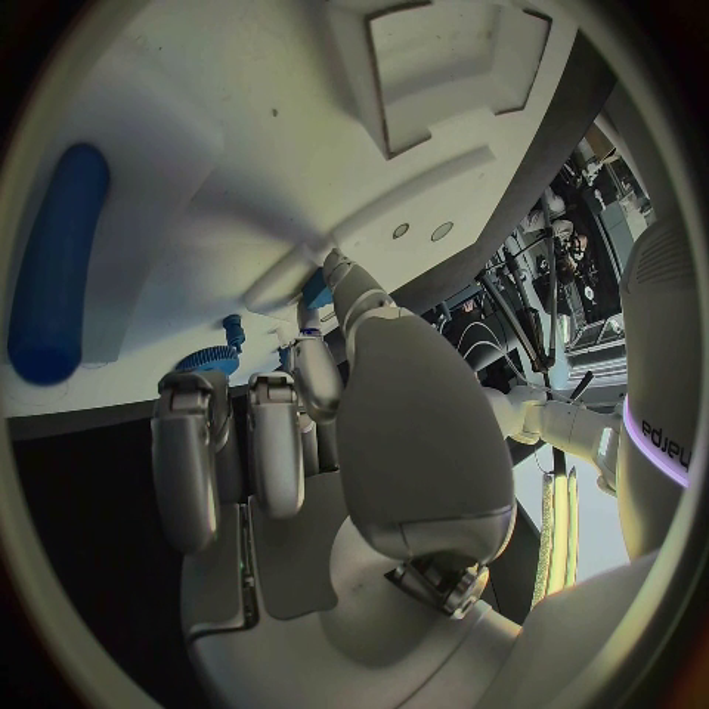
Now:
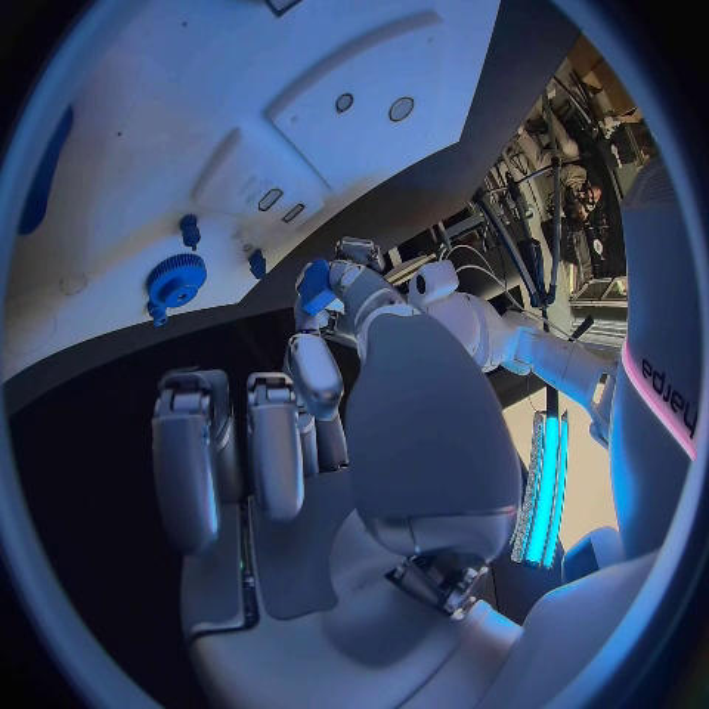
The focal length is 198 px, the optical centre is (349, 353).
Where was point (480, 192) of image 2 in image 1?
[482, 272]
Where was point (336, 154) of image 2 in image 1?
[379, 269]
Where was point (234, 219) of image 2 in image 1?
[275, 319]
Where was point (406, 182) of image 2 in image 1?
[425, 279]
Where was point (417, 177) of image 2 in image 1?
[434, 274]
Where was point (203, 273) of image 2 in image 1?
[235, 365]
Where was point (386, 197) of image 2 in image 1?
[405, 292]
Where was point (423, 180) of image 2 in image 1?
[438, 275]
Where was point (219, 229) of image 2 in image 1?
[259, 327]
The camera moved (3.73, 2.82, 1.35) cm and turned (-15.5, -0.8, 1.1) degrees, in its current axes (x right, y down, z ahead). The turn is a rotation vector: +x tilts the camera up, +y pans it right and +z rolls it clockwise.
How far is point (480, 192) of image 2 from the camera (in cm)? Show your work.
Same point in image 1: (482, 272)
Lens distortion: too large to triangulate
Estimated depth ≈ 42.4 cm
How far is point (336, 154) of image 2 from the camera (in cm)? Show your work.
Same point in image 1: (379, 269)
Lens distortion: too large to triangulate
Estimated depth ≈ 13.0 cm
